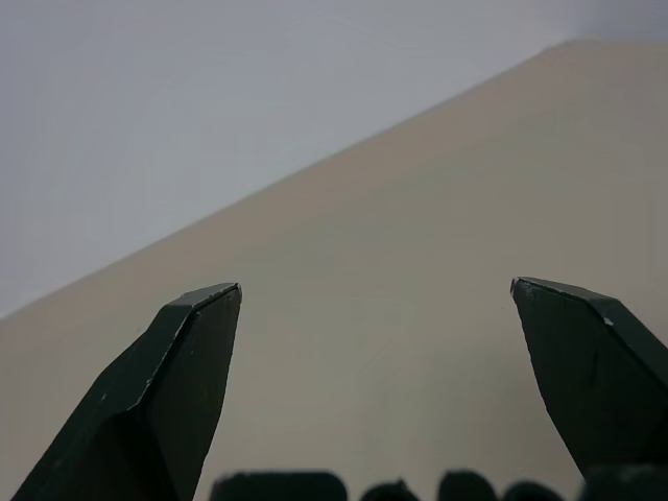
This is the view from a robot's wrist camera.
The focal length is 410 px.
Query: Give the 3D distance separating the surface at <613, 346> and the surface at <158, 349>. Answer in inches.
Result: 3.0 in
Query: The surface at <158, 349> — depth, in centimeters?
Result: 6.6 cm
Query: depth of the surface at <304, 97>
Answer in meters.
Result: 0.596 m
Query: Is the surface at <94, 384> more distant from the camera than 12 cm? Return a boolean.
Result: false
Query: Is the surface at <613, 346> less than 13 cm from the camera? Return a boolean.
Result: true
